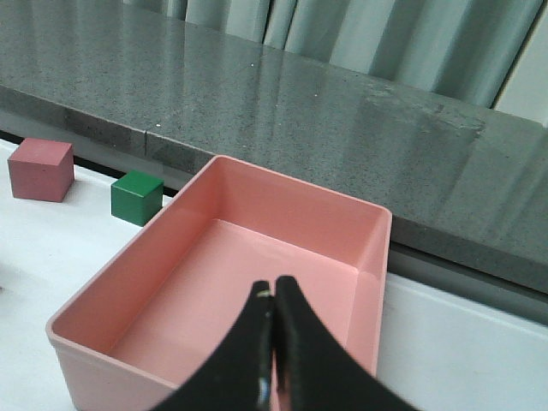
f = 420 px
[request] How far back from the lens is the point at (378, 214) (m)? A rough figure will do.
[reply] 0.53
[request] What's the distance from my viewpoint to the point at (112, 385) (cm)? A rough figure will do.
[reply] 31
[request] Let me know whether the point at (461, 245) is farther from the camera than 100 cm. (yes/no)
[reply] No
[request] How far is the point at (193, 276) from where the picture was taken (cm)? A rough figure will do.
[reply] 50
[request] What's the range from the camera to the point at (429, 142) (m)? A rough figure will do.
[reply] 0.78
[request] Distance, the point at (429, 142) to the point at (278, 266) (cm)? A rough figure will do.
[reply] 42
